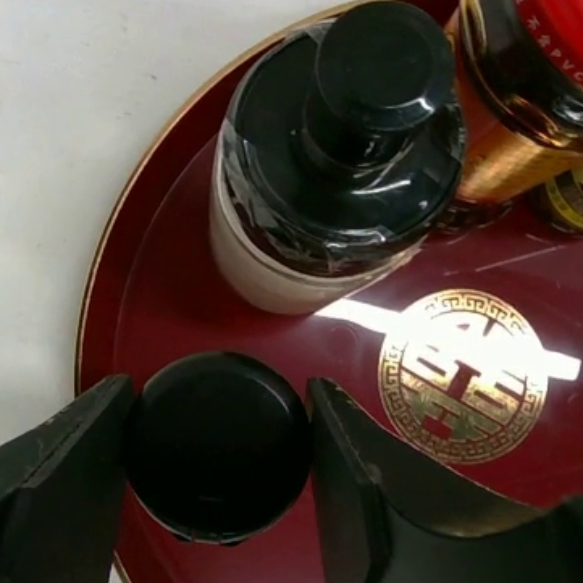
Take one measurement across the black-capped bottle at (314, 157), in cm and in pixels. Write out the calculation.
Real size ≈ 5.8 cm
Opposite edges: (217, 157), (462, 157)
Size in the image = 462 - 217 = 245 px
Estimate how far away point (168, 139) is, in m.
0.232
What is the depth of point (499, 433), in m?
0.254
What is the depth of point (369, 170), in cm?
13.3
